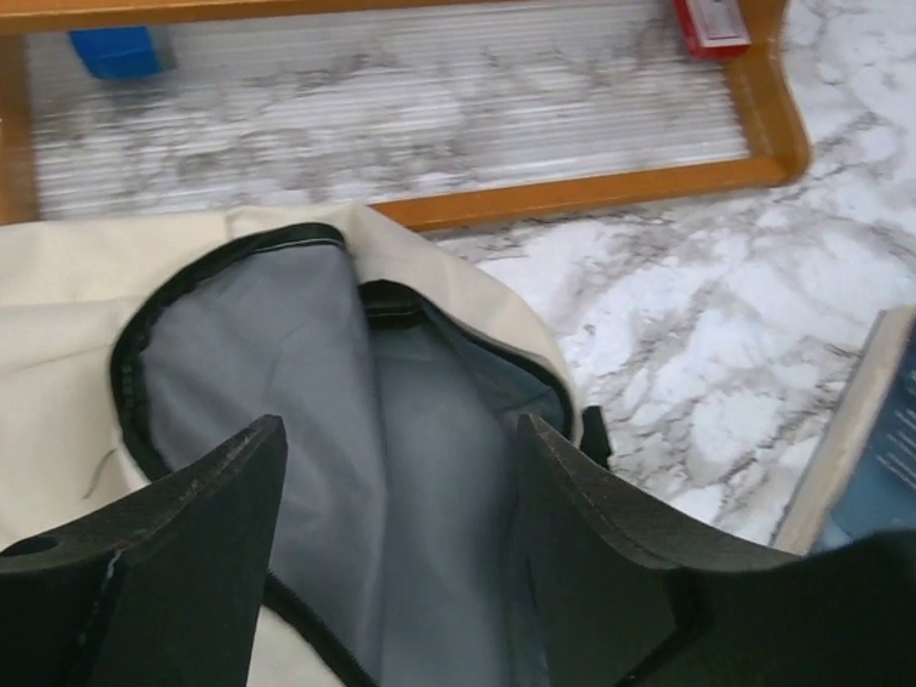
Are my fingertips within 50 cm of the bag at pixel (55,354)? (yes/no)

Yes

